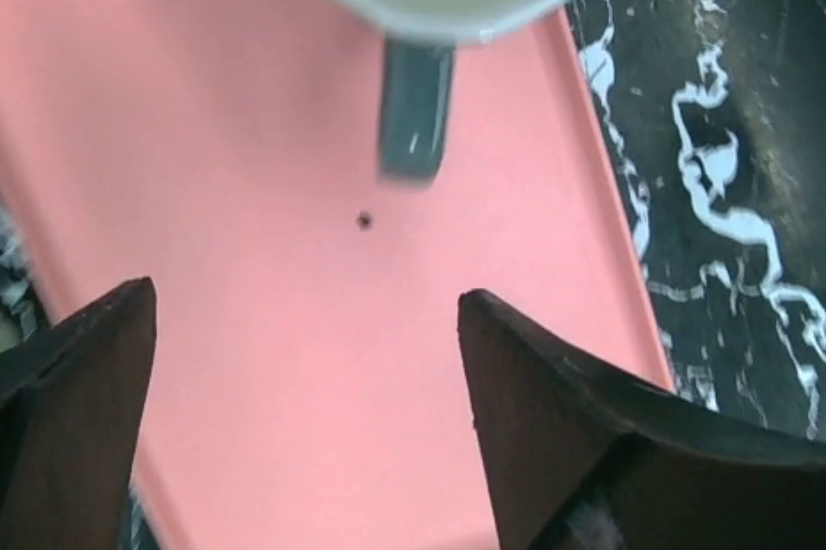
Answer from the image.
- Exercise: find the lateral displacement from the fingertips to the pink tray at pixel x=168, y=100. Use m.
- 0.057 m left
